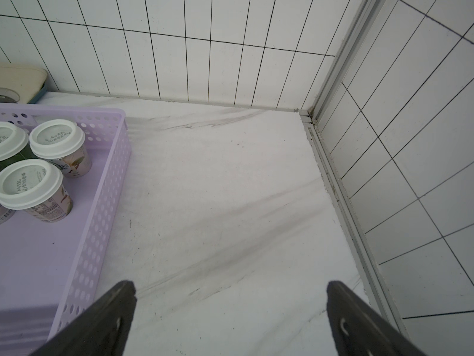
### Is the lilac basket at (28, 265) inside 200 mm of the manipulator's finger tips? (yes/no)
No.

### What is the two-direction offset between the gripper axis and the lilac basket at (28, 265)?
Move the gripper 284 mm to the left and 138 mm down.

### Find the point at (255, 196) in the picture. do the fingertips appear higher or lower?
The fingertips are lower in the picture.

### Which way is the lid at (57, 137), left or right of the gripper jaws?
Easy: left.

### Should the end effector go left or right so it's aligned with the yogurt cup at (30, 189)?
Left, no doubt.

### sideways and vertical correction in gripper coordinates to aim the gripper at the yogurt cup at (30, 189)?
In the tool frame, pointing the fingers straight at the yogurt cup at (30, 189) calls for a shift of 259 mm to the left and 38 mm down.

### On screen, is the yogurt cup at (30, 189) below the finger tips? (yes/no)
No.

